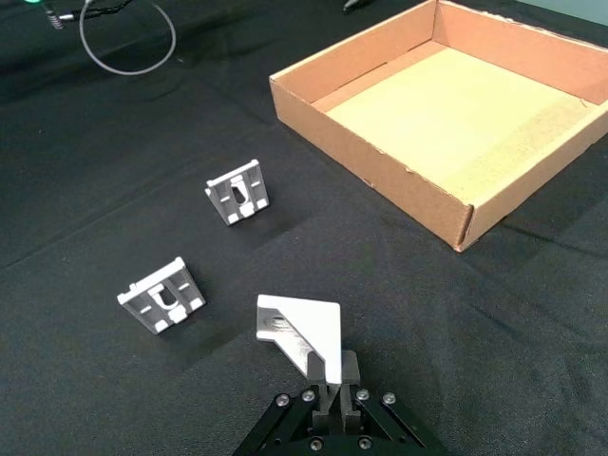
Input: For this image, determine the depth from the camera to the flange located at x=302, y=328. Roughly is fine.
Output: ~15 centimeters.
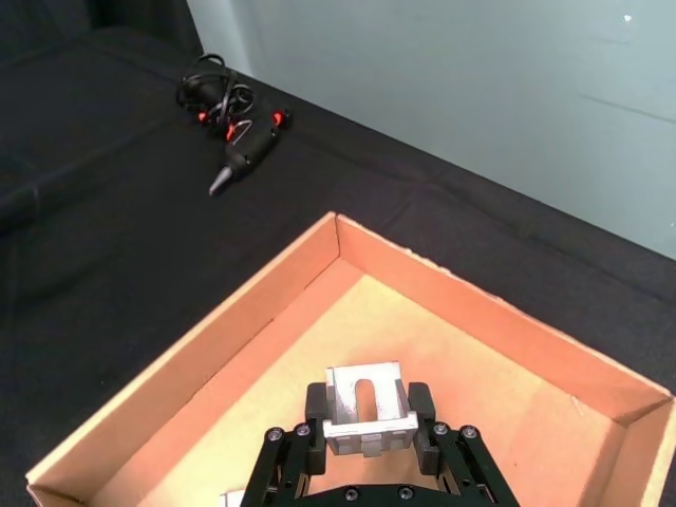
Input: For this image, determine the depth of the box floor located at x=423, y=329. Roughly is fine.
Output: ~25 centimeters.
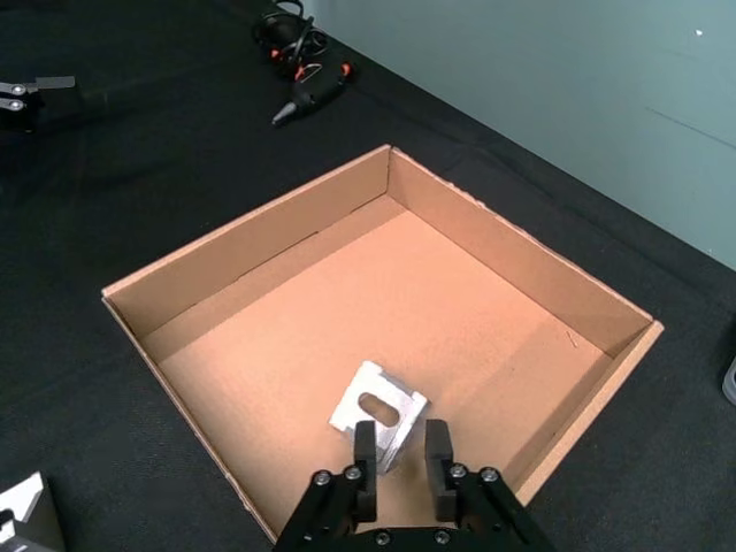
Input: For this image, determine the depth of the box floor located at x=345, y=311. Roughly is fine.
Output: ~27 centimeters.
